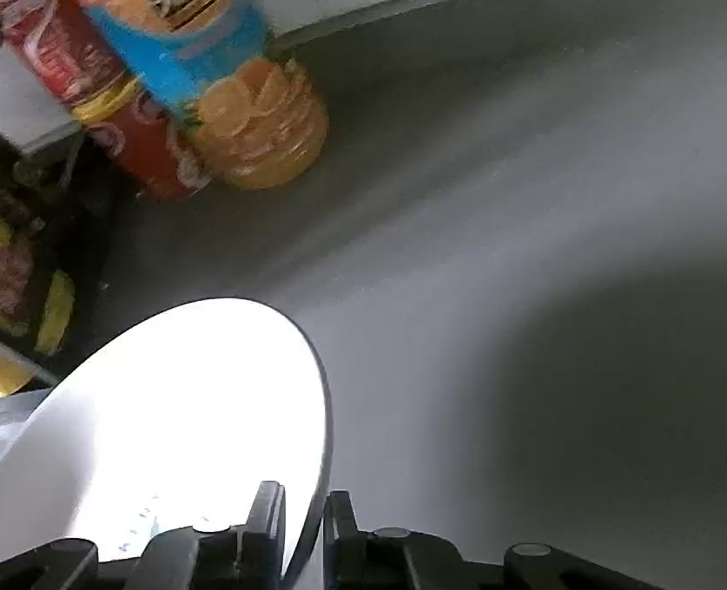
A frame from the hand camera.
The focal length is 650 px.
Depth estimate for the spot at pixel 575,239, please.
30.4 cm.
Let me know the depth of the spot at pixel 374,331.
31.7 cm.
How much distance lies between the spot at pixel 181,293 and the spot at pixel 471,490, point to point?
20.9 cm.
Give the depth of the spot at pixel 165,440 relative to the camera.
18.3 cm.
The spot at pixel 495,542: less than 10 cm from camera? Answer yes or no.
No.
